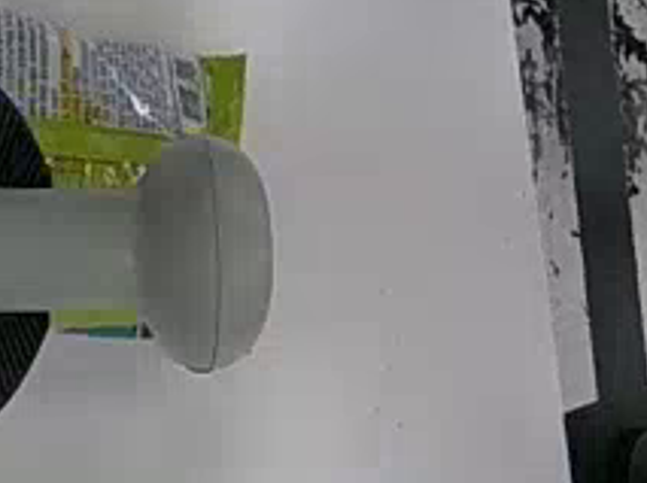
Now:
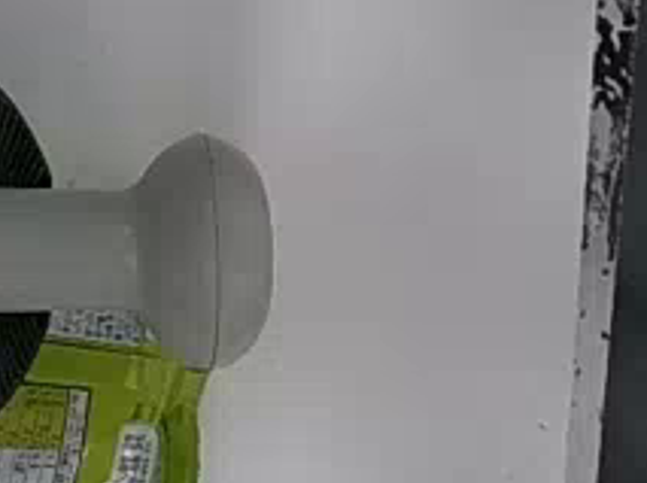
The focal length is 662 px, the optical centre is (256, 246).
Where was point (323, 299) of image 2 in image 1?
[308, 130]
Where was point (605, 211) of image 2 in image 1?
[553, 117]
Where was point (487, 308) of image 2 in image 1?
[447, 134]
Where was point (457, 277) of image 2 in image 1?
[416, 109]
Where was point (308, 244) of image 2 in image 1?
[287, 85]
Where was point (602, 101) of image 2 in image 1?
[530, 16]
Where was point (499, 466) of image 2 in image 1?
[484, 269]
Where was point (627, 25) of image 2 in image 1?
out of view
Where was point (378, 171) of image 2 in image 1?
[332, 22]
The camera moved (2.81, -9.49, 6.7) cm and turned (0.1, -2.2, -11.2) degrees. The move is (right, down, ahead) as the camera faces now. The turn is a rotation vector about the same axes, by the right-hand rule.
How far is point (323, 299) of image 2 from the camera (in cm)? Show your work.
In image 1: (308, 130)
Lens distortion: small
Without the rotation = (308, 130) rotated by (-0.1, 2.2, 11.2) degrees = (355, 146)
Disparity in y = 146 − 299 = -153 px
Pixels from centre = 146 − 246 = -100 px
Depth = (focal length × move down − pixels from centre × move ahead) ÷ disparity = (662 × (-9.49) − (-100) × 6.7) ÷ (-153) = (-6282.38 − (-670)) ÷ (-153) = -5612.38 ÷ (-153) = 36.7 cm
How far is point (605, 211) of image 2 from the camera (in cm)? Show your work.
In image 1: (553, 117)
Lens distortion: small
Without the rotation = (553, 117) rotated by (-0.1, 2.2, 11.2) degrees = (604, 180)
Disparity in y = 180 − 211 = -31 px
Pixels from centre = 180 − 246 = -66 px
Depth = (focal length × move down − pixels from centre × move ahead) ÷ disparity = (662 × (-9.49) − (-66) × 6.7) ÷ (-31) = (-6282.38 − (-442.2)) ÷ (-31) = -5840.18 ÷ (-31) = 188.4 cm
